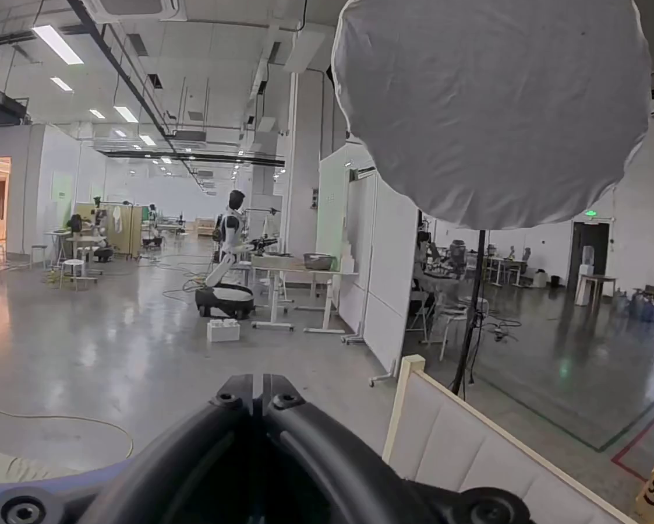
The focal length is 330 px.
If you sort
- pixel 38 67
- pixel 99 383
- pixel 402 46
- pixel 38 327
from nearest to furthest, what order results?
pixel 402 46 < pixel 99 383 < pixel 38 327 < pixel 38 67

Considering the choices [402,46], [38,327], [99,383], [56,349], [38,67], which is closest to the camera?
[402,46]

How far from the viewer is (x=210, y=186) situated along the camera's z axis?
6.500 m

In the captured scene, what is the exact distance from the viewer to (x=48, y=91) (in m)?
4.612

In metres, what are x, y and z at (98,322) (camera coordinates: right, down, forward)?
(-2.441, 0.705, 2.966)

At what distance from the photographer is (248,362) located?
2.720m

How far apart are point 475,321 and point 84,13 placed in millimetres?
4667

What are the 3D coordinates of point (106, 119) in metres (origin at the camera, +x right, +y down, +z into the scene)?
(-4.688, -3.151, 5.654)

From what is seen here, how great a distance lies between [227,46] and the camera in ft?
18.503

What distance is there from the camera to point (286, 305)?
463.4cm

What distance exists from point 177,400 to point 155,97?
708.8cm

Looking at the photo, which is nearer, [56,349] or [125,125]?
[56,349]

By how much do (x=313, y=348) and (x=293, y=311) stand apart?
4.028ft

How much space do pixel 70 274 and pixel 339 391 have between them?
482.5 centimetres

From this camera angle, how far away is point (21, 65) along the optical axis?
3.837m

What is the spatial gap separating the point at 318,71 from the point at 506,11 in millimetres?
5909

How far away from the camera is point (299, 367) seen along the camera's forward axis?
9.060 ft

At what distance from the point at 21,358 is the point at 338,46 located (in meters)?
3.011

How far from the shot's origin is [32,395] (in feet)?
4.685

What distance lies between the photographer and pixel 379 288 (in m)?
3.073

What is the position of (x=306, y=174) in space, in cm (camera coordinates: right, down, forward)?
(-34.0, -152.8, 568.6)

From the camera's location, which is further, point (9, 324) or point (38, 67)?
point (38, 67)

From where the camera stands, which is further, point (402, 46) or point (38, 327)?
point (38, 327)
